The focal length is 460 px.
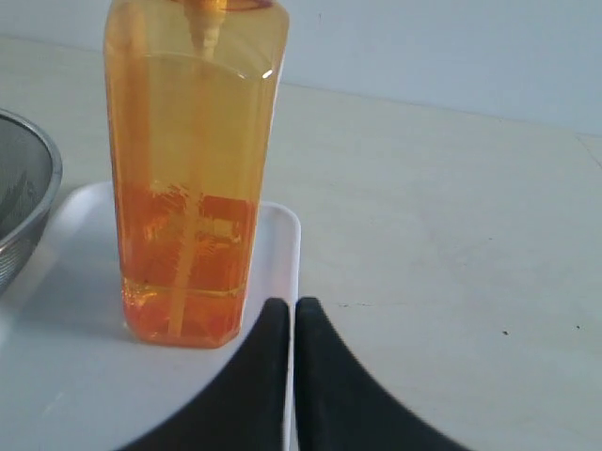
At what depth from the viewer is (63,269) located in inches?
14.07

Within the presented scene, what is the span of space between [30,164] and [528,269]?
0.44m

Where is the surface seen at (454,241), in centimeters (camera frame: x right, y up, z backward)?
(15.1, -3.4, -45.4)

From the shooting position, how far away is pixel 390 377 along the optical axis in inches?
12.63

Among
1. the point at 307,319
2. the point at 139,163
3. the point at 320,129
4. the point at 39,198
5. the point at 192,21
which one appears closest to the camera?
the point at 307,319

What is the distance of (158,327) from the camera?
0.31 m

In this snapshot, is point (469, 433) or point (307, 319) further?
point (469, 433)

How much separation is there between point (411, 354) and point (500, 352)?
71mm

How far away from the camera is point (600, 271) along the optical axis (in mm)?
447

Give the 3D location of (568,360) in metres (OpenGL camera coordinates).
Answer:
(0.203, -0.116, -0.354)

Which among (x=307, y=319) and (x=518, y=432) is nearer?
(x=307, y=319)

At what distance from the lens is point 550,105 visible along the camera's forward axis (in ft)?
2.29

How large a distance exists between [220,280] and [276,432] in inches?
8.76

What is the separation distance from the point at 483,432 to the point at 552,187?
366 mm

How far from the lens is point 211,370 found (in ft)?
1.01

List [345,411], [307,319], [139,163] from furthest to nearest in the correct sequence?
[139,163] > [307,319] > [345,411]

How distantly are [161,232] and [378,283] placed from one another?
0.679 feet

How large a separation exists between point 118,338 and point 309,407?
0.28 meters

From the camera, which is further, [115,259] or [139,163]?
[115,259]

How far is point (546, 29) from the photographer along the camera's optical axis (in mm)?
628

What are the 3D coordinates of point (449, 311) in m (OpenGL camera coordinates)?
(0.121, -0.085, -0.378)

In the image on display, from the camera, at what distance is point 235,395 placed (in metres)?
0.07

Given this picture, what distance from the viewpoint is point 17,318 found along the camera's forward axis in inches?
12.49
